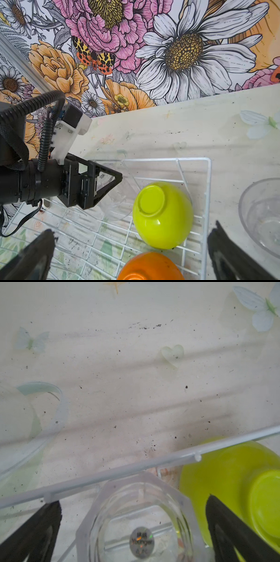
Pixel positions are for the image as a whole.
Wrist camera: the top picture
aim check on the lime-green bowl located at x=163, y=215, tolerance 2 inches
no
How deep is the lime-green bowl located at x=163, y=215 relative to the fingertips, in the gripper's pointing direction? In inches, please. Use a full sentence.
The gripper's remaining advance to be level with the lime-green bowl located at x=163, y=215 is 4.3 inches.
